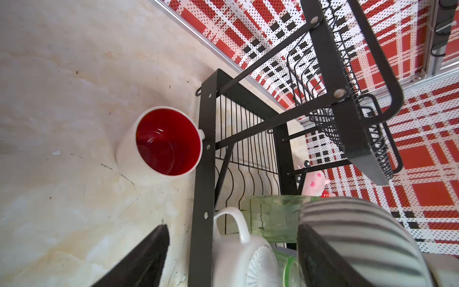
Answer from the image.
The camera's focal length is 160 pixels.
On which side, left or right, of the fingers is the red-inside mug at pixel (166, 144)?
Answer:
Left
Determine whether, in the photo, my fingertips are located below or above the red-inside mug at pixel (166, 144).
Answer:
Below
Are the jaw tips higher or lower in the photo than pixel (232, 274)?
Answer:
Higher
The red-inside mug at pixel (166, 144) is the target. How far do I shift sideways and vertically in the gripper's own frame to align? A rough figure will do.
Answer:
Left 10 centimeters; down 3 centimeters
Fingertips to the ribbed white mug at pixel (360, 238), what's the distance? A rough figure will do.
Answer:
9 centimeters
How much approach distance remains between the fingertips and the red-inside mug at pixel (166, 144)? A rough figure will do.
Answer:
17 centimeters
